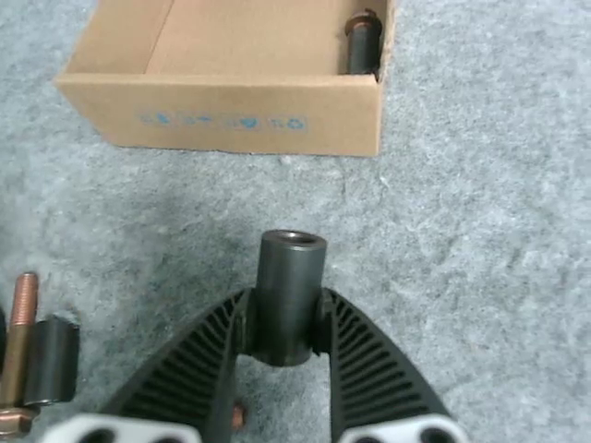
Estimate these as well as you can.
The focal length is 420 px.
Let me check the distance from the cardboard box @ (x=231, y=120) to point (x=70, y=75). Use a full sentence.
The distance separating the cardboard box @ (x=231, y=120) and point (x=70, y=75) is roughly 76mm.

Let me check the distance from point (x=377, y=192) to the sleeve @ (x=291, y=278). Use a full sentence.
The distance separating point (x=377, y=192) and the sleeve @ (x=291, y=278) is roughly 96mm.

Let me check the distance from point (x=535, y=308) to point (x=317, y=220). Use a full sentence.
The distance separating point (x=535, y=308) and point (x=317, y=220) is roughly 98mm.

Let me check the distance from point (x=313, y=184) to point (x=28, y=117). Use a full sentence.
The distance separating point (x=313, y=184) and point (x=28, y=117) is roughly 191mm.

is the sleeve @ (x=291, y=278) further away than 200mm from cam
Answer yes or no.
No.

